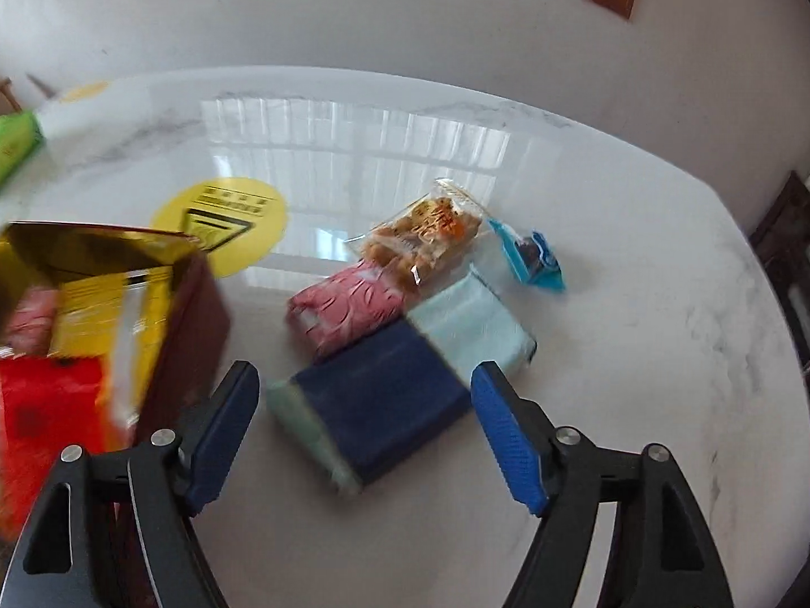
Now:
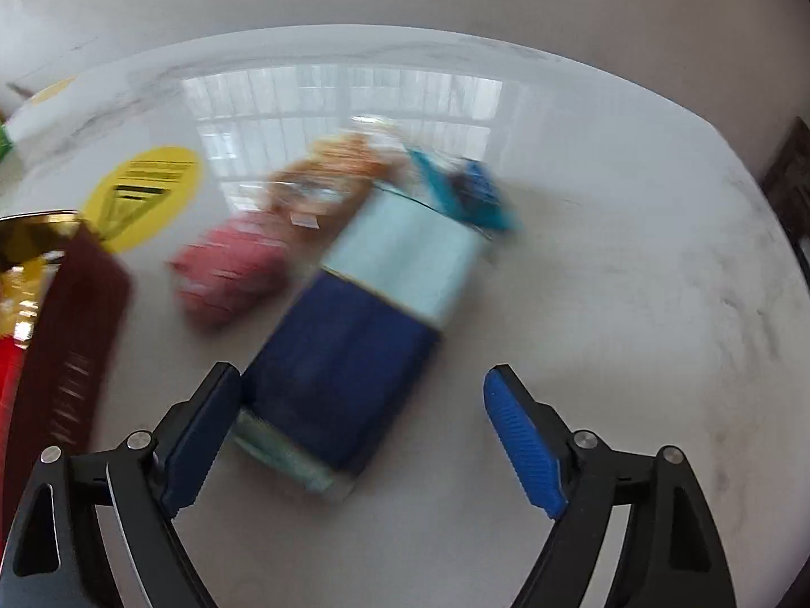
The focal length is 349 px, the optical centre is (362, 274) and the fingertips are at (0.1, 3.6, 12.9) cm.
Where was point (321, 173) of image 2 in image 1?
[420, 232]
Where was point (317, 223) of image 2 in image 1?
[419, 278]
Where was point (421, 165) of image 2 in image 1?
[501, 236]
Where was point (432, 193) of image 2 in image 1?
[506, 261]
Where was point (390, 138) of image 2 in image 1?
[464, 201]
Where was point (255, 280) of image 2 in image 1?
[378, 323]
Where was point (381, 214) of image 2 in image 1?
[462, 286]
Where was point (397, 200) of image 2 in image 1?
[476, 281]
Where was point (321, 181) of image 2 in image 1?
[421, 239]
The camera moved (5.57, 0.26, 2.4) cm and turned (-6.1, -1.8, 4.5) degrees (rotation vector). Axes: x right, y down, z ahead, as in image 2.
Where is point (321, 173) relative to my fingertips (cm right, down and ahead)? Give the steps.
In image 1: (420, 232)
Lens distortion: small
Corrected for the turn = (420, 232) rotated by (6.1, 1.8, -4.5) degrees = (428, 188)
Shift in x = 428 - 321 = 107 px
Pixels from centre = 428 - 362 = 66 px
Depth = (focal length * move right - pixels from centre * move ahead) / shift = (349 * 5.57 - 66 * 2.4) / 107 = (1943.93 - 158.4) / 107 = 1785.53 / 107 = 16.7 cm
Right of the camera: about -2.0 cm
Down from the camera: about -5.0 cm
Offset = (right, down, depth) - fingertips = (-2.0, -5.0, 16.7) - (0.1, 3.6, 12.9) = (-2.1, -8.6, 3.8) cm
Between the fingers? no
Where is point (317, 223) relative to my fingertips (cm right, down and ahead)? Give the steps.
In image 1: (419, 278)
Lens distortion: small
Corrected for the turn = (419, 278) rotated by (6.1, 1.8, -4.5) degrees = (429, 236)
Shift in x = 429 - 317 = 112 px
Pixels from centre = 429 - 362 = 67 px
Depth = (focal length * move right - pixels from centre * move ahead) / shift = (349 * 5.57 - 67 * 2.4) / 112 = (1943.93 - 160.8) / 112 = 1783.13 / 112 = 15.9 cm
Right of the camera = (x - centre x) * depth / focal length = (317 - 362) * 15.9 / 349 = -2.1 cm
Down from the camera = (y - centre y) * depth / focal length = (223 - 274) * 15.9 / 349 = -2.3 cm
Offset = (right, down, depth) - fingertips = (-2.1, -2.3, 15.9) - (0.1, 3.6, 12.9) = (-2.2, -5.9, 3.0) cm
Between the fingers? no
